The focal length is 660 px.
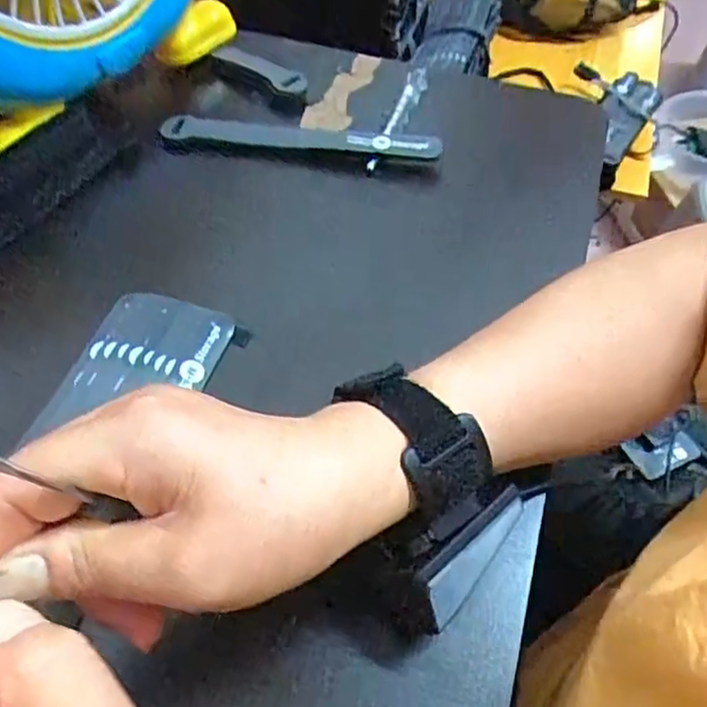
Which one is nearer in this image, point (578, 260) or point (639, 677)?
point (639, 677)

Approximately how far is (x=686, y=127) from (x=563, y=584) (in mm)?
1129

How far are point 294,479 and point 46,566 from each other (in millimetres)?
79

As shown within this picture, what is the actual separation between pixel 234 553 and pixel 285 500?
2.2cm

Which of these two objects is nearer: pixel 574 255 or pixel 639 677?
pixel 639 677

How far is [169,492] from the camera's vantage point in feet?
0.645

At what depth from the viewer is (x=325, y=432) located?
0.234 metres

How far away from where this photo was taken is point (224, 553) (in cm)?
19.6

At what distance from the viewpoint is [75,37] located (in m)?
0.427

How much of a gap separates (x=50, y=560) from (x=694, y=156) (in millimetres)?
1329

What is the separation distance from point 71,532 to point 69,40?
352 millimetres

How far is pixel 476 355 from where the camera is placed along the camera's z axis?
290 mm

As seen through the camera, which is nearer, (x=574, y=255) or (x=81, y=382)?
(x=81, y=382)

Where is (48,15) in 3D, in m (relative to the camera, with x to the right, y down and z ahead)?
(-0.189, -0.210, 0.411)

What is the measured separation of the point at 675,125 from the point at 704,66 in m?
0.345

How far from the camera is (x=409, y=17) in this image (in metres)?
0.740

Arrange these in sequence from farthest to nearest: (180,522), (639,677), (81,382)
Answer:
(81,382)
(639,677)
(180,522)

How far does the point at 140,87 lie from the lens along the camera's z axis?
18.82 inches

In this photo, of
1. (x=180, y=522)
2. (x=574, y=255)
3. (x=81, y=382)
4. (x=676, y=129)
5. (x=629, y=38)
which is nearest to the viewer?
(x=180, y=522)

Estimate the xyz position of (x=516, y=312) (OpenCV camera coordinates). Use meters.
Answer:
(0.076, -0.019, 0.309)

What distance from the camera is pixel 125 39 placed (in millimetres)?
456

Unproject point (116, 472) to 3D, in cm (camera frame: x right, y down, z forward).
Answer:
(-6.9, 3.5, 19.3)

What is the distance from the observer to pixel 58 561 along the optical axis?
20.1 centimetres
